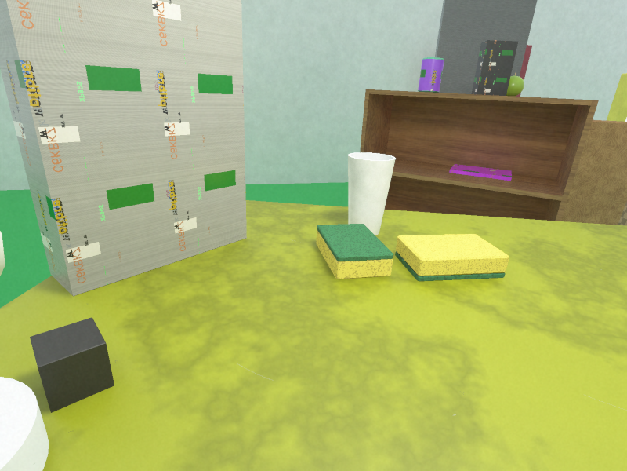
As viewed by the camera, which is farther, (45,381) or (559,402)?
(559,402)

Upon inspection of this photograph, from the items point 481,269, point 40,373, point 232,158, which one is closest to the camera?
point 40,373

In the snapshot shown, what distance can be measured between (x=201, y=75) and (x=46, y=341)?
28.4cm

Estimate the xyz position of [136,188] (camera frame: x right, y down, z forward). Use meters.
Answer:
(-0.175, -0.046, 0.363)

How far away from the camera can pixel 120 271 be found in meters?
0.37

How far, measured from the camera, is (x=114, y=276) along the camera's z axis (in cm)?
37.0

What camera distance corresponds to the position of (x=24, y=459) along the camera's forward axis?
0.17m

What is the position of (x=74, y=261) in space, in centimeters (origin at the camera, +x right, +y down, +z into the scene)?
(-22.0, 2.4, 33.7)

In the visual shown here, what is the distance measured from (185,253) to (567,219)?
5.021 feet

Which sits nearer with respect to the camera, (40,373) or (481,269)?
(40,373)

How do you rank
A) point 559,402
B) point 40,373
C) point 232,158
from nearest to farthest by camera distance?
point 40,373, point 559,402, point 232,158

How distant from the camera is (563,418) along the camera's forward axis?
24.0cm

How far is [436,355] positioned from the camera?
291mm

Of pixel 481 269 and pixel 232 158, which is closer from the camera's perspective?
pixel 481 269

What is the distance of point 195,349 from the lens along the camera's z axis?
28.4cm

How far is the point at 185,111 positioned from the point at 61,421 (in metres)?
0.29

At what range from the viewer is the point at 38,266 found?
67.88 inches

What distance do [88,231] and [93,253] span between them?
0.02 metres

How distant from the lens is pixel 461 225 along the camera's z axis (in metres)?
0.59

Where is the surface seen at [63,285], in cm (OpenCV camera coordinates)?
(-24.5, 4.9, 35.8)

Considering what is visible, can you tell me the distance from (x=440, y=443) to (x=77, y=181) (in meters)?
0.35

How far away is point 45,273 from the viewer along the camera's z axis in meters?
1.67

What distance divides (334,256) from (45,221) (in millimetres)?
282
